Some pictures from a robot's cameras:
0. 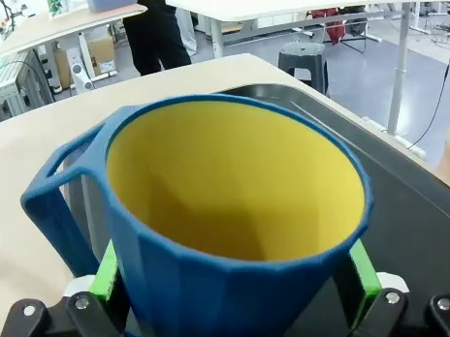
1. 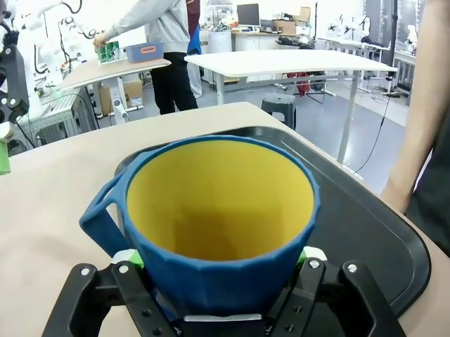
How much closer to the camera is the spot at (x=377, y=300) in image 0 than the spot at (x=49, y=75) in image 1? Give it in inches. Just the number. 60.1
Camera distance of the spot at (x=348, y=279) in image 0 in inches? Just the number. 4.5
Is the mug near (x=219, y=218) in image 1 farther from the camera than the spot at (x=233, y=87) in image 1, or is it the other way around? spot at (x=233, y=87) in image 1
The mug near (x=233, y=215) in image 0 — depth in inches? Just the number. 5.6
